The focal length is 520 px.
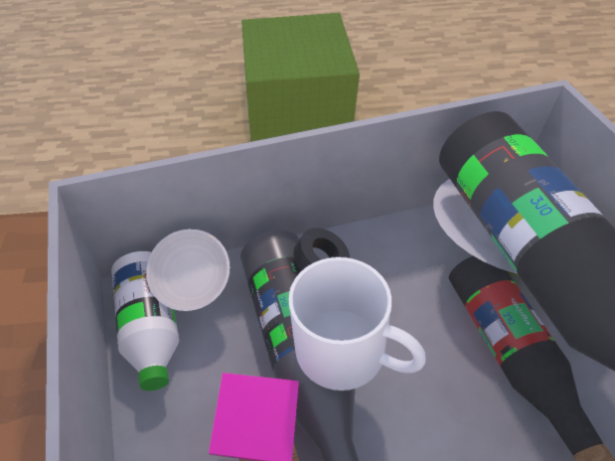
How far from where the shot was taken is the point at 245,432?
0.46 m

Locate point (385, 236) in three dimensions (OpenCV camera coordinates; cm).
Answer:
(10.2, 0.9, 70.5)

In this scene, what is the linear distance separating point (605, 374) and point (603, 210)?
18.1 cm

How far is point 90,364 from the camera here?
19.57 inches

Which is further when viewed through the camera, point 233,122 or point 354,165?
point 233,122

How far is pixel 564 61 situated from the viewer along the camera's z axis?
2273mm

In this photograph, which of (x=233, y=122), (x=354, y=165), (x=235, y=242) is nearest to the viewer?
(x=354, y=165)

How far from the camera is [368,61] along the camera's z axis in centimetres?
225.6

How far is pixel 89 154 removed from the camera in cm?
184.7

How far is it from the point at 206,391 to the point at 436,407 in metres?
0.24

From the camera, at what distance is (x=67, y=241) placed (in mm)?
507

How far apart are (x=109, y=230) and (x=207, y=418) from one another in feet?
0.78

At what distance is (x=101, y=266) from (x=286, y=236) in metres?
0.23

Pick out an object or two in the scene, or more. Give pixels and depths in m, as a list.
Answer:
- bowl (188, 269): 0.587 m
- mug (344, 315): 0.531 m
- tile (254, 418): 0.469 m
- bottle (142, 322): 0.536 m

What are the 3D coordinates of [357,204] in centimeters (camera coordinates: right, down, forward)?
(6.3, -3.4, 69.3)

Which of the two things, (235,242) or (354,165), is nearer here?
(354,165)

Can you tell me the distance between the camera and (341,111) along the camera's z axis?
181.2 centimetres

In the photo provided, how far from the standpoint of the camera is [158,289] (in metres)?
0.57
